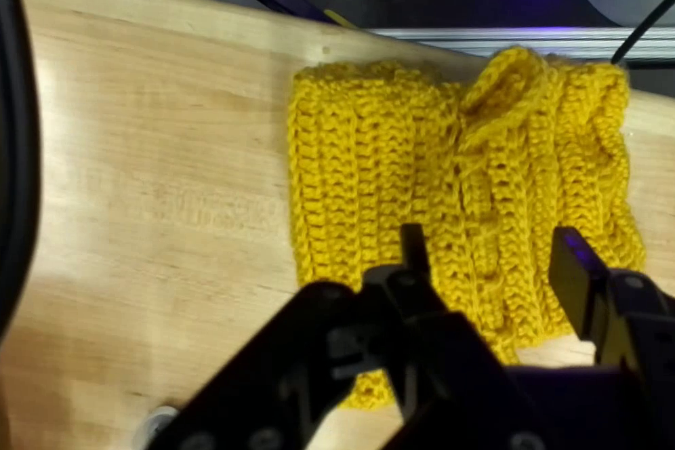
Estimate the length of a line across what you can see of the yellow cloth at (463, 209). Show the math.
Actual span ≈ 17.1 cm
Endpoints: (291, 225), (626, 195)
Span in the image = √((626 - 291)² + (225 - 195)²) = 336 px
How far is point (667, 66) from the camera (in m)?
0.42
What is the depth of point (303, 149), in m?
0.24
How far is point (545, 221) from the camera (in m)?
0.24
